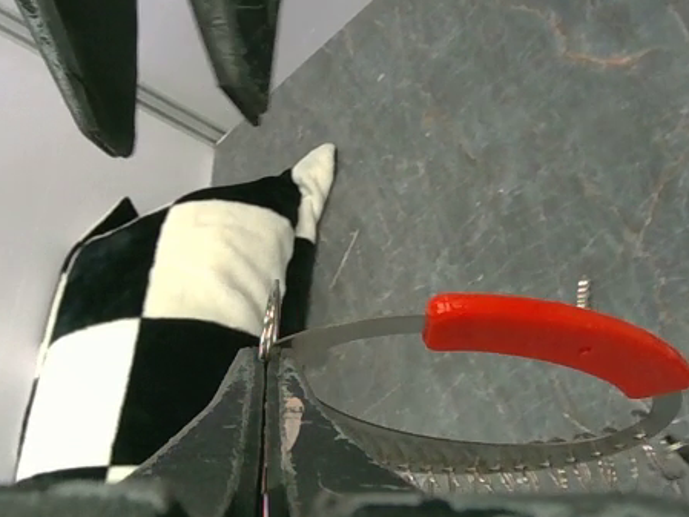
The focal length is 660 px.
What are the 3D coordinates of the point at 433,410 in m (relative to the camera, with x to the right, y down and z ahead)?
(0.071, 0.125, 0.548)

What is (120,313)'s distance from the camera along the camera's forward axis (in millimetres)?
654

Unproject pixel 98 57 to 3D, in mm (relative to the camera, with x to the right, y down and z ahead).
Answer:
(-51, -41, 134)

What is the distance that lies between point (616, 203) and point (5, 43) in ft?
2.78

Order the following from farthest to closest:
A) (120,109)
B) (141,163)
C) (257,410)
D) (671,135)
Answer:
(141,163), (671,135), (120,109), (257,410)

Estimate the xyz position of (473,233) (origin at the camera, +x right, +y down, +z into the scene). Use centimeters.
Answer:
(10.9, -2.1, 58.9)

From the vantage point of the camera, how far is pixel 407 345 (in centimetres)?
59.8

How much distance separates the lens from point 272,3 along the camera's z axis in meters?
0.13

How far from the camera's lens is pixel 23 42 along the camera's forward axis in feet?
3.08

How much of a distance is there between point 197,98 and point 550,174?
69.4 centimetres

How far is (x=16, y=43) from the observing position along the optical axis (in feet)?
3.06

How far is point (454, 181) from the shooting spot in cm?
63.2

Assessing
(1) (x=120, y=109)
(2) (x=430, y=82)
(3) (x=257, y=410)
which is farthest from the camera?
(2) (x=430, y=82)

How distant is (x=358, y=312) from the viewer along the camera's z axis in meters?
0.67

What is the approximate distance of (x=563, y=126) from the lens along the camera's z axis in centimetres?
56.2

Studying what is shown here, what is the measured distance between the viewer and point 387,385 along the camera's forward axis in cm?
59.9

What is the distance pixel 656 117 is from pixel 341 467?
0.49m

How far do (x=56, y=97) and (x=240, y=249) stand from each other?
1.540 ft

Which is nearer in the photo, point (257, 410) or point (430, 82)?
point (257, 410)

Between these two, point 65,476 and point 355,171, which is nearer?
point 65,476

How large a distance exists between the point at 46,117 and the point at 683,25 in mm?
793

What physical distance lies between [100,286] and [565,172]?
47.0 centimetres

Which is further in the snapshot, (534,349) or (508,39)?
(508,39)
